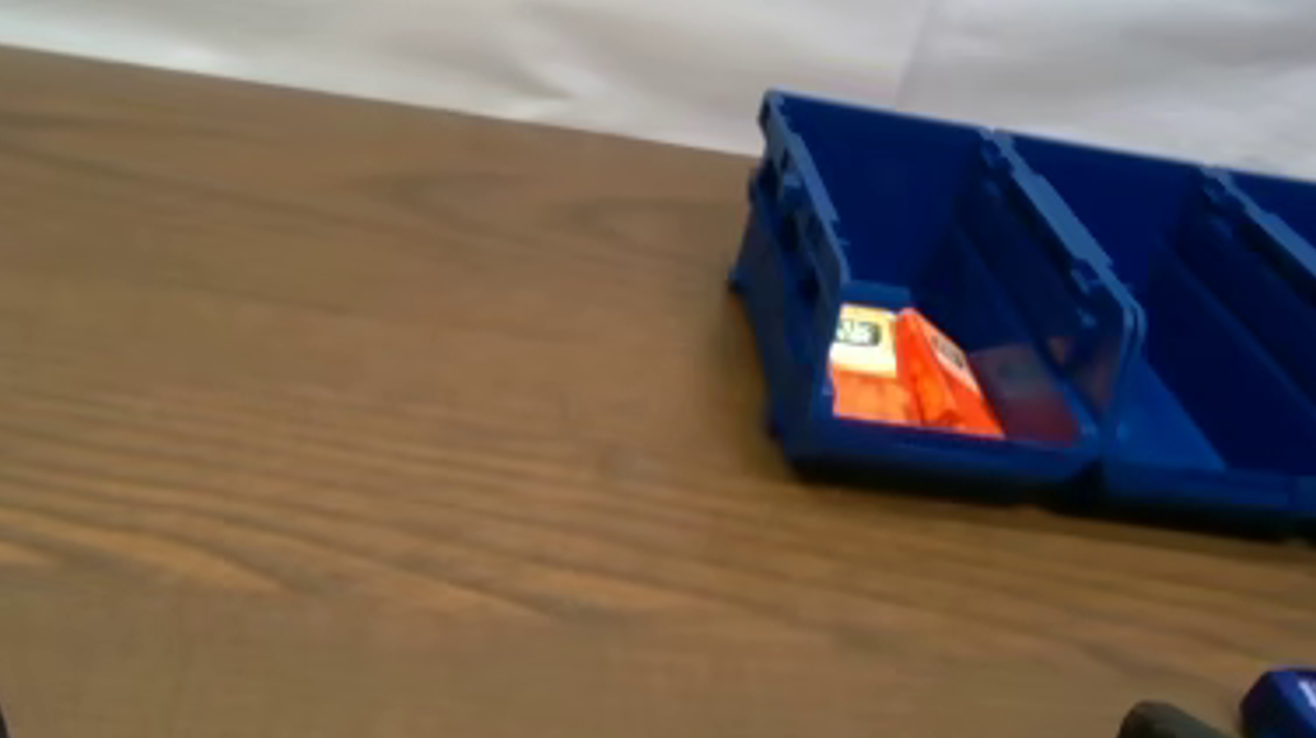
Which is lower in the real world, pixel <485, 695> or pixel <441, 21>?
pixel <485, 695>
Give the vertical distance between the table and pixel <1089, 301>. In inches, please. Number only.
2.9
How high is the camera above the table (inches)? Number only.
9.5
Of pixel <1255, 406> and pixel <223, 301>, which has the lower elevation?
pixel <223, 301>
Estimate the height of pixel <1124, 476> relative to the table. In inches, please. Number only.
1.2
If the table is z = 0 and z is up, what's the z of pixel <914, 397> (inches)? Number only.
1.1
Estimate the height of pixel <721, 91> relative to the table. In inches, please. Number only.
1.3
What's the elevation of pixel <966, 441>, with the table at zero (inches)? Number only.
1.3
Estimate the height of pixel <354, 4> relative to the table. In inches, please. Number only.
1.9
